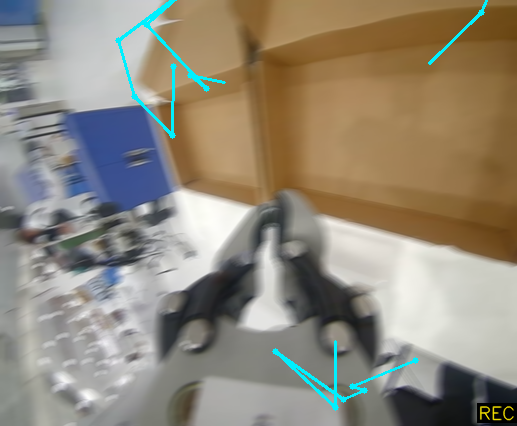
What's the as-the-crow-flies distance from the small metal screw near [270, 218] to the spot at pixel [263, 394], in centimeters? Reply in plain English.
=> Straight line: 8.8 centimeters.
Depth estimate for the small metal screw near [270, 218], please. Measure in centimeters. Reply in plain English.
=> 12.4 centimeters or so.
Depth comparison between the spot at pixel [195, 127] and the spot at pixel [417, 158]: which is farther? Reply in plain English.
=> The spot at pixel [195, 127], by depth.
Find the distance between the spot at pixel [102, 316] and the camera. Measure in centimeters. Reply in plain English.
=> Depth: 409.6 centimeters.
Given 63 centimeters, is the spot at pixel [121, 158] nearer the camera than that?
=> no
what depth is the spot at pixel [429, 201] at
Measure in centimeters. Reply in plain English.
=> It's roughly 25.3 centimeters from the lens.
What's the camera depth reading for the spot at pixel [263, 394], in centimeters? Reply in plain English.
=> Depth: 4.5 centimeters.
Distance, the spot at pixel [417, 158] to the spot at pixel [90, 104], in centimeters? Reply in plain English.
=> Roughly 429.0 centimeters in a straight line.
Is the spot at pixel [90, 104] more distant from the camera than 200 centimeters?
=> yes
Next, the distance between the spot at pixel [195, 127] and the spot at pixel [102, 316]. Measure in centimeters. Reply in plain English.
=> Roughly 583.1 centimeters.
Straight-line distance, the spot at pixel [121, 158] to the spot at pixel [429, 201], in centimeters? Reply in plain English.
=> Approximately 146.6 centimeters.
